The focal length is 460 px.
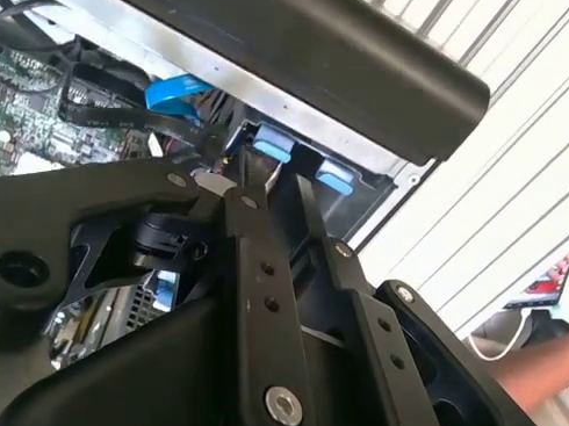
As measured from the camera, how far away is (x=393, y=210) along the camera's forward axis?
7.80 inches

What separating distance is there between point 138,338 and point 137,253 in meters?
0.036

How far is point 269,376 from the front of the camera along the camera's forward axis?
0.234ft

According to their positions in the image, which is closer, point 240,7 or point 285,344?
point 285,344

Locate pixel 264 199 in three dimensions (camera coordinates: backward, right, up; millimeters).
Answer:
(-127, -6, 4)

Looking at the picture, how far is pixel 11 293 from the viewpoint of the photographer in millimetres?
63

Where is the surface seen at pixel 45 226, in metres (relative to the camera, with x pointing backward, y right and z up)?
(-0.077, -0.041, -0.002)

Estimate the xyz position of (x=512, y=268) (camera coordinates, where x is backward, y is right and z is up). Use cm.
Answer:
(-45.2, 21.6, -5.3)

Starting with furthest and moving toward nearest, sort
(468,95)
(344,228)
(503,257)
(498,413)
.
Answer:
(503,257) > (344,228) > (468,95) > (498,413)

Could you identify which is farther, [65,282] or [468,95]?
[468,95]

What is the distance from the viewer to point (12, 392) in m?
0.063

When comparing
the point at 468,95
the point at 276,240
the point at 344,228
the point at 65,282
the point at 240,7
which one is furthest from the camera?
the point at 344,228

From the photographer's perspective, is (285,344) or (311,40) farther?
(311,40)

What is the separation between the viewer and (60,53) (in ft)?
0.971

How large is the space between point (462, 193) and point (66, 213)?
0.368 m

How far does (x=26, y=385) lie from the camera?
0.064m

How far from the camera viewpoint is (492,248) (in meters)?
0.435

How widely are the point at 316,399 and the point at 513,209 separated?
380 millimetres

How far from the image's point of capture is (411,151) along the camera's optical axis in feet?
0.589

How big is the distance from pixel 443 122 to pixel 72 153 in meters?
0.277

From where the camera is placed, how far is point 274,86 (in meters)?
0.162

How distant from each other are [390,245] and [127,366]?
381 mm
